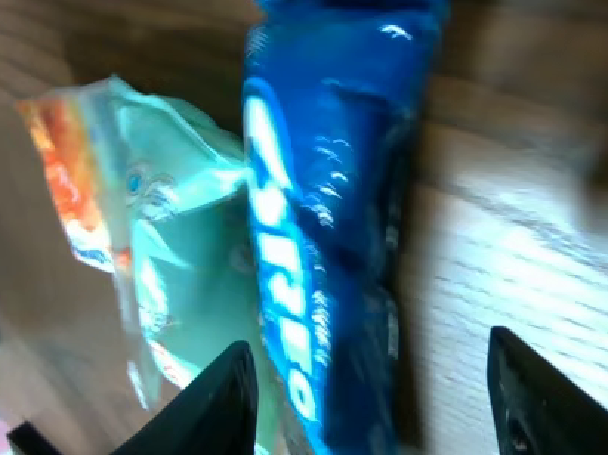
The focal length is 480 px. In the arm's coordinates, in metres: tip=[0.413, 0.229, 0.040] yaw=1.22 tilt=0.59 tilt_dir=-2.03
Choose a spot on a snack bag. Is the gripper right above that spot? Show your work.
Snack bag: pixel (343, 39)
Going straight down, the gripper lands at: (460, 268)
Gap right in the picture: about -0.017 m
Gap up in the picture: about 0.062 m
Picture right, in the arm's axes = (cos(yaw), sin(yaw)) = (cos(1.22), sin(1.22)) = (0.344, 0.939)
Picture up, in the arm's axes = (-sin(yaw), cos(yaw)) = (-0.939, 0.344)
Move = gap right * picture right + gap up * picture up = -0.017 * (0.344, 0.939) + 0.062 * (-0.939, 0.344) = (-0.064, 0.005) m
Goal = tip + move = (0.413, 0.229) + (-0.064, 0.005) = (0.349, 0.234) m
Length of the move = sqrt((-0.064)^2 + 0.005^2) = 0.064 m
Lined up (within 0.02 m)? 0.064 >= 0.02, so no
